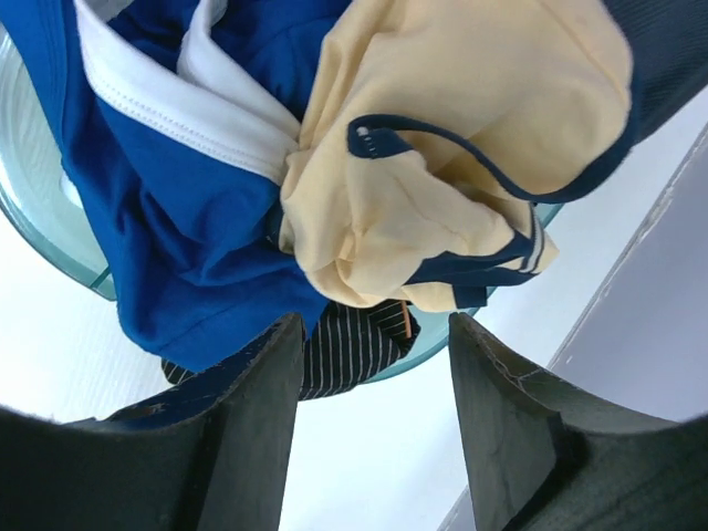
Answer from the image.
Pick the farther one: pixel (220, 148) or pixel (292, 384).
Options: pixel (220, 148) | pixel (292, 384)
pixel (220, 148)
For the beige brief at pixel (446, 145) and pixel (594, 354), whose distance to the camera is larger?
Options: pixel (594, 354) | the beige brief at pixel (446, 145)
pixel (594, 354)
What's the straight distance from the beige brief at pixel (446, 145) over to the blue brief at pixel (179, 221)?
Options: 2.0 inches | 4.0 inches | 0.5 inches | 1.0 inches
4.0 inches
Need to know if pixel (669, 250) is further from the camera than the blue brief at pixel (179, 221).
Options: Yes | No
Yes
please estimate depth for pixel (311, 135)
Options: 6.8 inches | 69.4 inches | 32.0 inches | 14.7 inches
6.8 inches
I need the actual distance from pixel (386, 116) to pixel (10, 175), not the on-screen one.
Options: 14.1 inches | 30.3 inches | 65.3 inches | 6.6 inches
6.6 inches
If I'm looking through this camera, how far away is pixel (10, 175)?
Options: 16.2 inches | 2.1 inches | 8.2 inches | 4.2 inches
8.2 inches
Please estimate how far pixel (669, 250) lies from pixel (311, 135).
Options: 13.8 inches | 33.8 inches | 8.8 inches | 21.6 inches
13.8 inches
